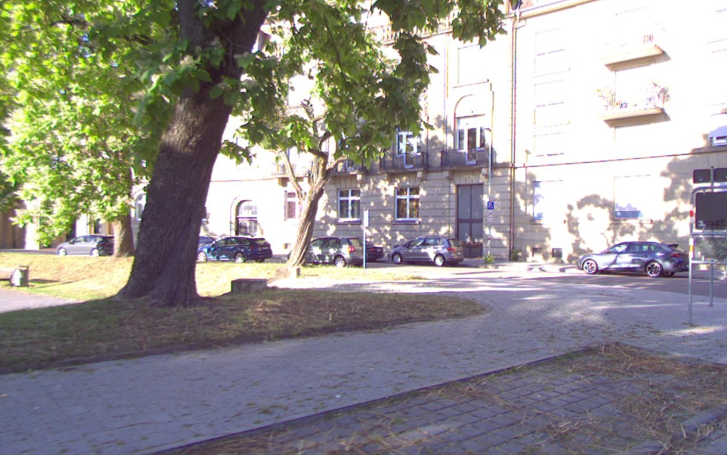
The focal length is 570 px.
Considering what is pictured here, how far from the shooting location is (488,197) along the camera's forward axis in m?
33.9

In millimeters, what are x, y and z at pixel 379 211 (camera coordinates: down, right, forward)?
(-1067, 1100, 38262)

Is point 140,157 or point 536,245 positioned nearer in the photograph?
point 140,157

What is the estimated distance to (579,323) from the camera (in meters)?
8.69

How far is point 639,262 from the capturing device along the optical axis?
23.1 metres

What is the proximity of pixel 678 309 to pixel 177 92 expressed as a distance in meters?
9.08

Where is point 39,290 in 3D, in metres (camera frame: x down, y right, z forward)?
(2.19, -11.67, 20.88)

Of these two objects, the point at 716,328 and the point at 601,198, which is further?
the point at 601,198

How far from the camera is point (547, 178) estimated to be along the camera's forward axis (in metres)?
31.8

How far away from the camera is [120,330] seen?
6755 millimetres

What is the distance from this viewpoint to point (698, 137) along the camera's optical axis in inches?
1040

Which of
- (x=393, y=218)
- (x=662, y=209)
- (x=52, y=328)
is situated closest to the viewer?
(x=52, y=328)

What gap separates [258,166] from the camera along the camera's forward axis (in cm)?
4351

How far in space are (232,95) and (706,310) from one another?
928 centimetres

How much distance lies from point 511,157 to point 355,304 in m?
25.6

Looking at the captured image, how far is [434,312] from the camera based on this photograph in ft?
30.7

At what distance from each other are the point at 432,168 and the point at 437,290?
23.8 meters

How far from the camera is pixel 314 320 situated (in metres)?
8.01

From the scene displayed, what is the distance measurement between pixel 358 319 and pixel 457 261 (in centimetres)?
2334

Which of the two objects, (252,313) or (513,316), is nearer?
(252,313)

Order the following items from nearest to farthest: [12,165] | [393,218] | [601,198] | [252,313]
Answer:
[252,313]
[12,165]
[601,198]
[393,218]

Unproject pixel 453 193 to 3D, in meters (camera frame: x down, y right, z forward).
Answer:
(-2.01, 5.60, 35.25)

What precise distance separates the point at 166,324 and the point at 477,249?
28991 millimetres
